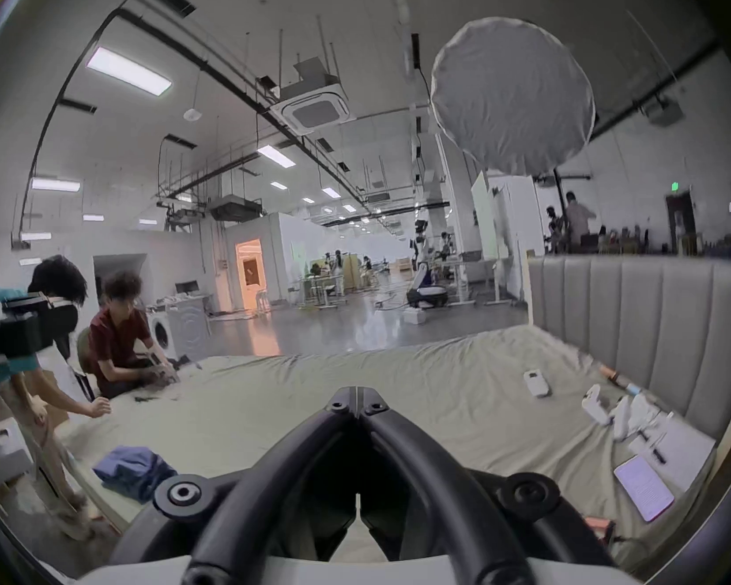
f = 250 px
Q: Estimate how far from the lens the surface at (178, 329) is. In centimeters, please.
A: Roughly 229.5 cm.
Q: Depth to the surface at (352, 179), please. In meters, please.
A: Approximately 7.915 m.
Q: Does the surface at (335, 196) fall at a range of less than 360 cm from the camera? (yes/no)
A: No
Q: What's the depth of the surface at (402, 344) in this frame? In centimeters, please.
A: 271.5 cm or so.
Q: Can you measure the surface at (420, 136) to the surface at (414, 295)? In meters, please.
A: Roughly 5.080 m in a straight line.
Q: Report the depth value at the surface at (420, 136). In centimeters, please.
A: It's about 629.4 cm away.
